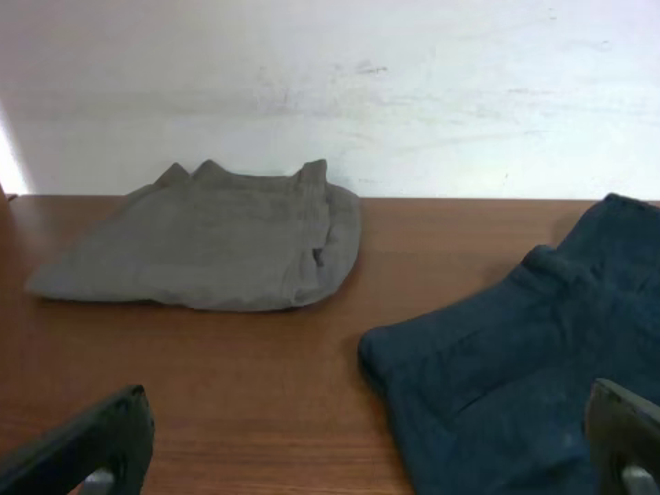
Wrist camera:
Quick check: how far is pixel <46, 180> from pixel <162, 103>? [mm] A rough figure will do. about 228 millimetres
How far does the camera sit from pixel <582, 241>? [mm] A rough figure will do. about 461 millimetres
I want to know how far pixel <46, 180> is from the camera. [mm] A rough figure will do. about 685 millimetres
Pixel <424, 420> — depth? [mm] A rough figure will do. about 291 millimetres
